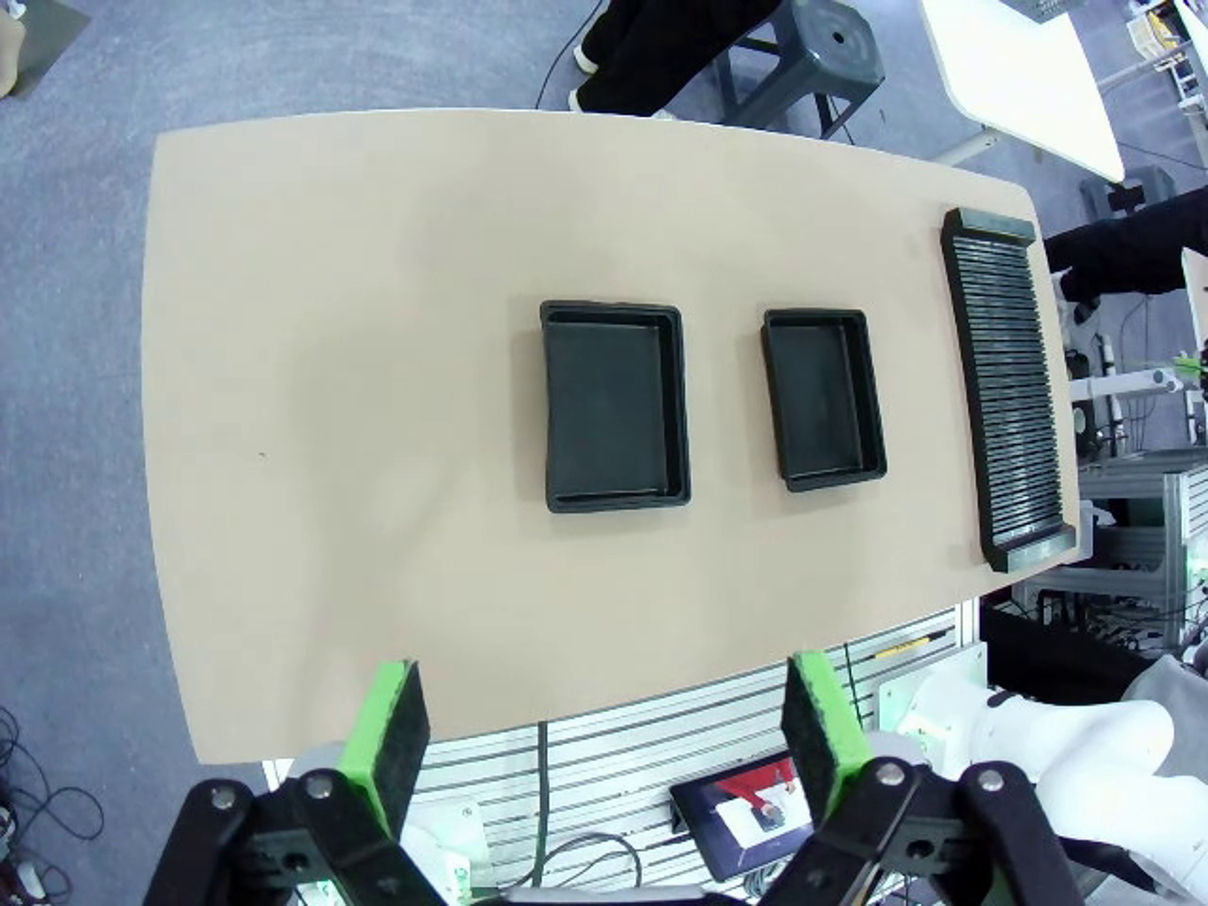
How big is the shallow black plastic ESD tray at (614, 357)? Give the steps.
True size ≈ 18.9 cm
Edges: (612, 304), (618, 508)
Apparent size = √((618 − 612)² + (508 − 304)²) = 204 px
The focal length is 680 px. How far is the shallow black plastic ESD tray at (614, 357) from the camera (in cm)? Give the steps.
Distance = focal length × true size ÷ apparent size = 680 × 18.9 ÷ 204 = 63.0 cm
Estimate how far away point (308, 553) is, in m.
0.55
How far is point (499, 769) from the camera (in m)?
0.73
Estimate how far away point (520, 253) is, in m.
0.62
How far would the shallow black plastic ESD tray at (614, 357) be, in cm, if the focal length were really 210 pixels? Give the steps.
Distance = focal length × true size ÷ apparent size = 210 × 18.9 ÷ 204 = 19.5 cm
